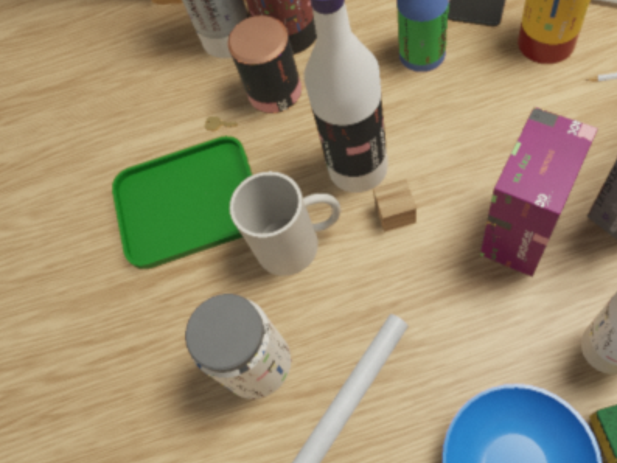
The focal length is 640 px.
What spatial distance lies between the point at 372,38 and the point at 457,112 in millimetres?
172

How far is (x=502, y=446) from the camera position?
64.5cm

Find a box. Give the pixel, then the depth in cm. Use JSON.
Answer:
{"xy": [535, 188], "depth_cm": 58.3}

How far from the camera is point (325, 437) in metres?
0.659

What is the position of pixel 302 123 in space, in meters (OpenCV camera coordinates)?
(-0.008, -0.143, 0.853)

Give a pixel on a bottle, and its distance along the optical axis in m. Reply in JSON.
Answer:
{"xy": [421, 14], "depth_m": 0.760}

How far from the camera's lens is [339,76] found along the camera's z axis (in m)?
0.611

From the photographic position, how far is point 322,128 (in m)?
0.689

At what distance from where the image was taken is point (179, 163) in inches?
33.63

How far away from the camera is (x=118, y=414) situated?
73.1cm

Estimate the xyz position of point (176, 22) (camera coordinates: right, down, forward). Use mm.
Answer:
(-194, -308, 963)

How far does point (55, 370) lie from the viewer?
76.5 cm

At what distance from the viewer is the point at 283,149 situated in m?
0.841
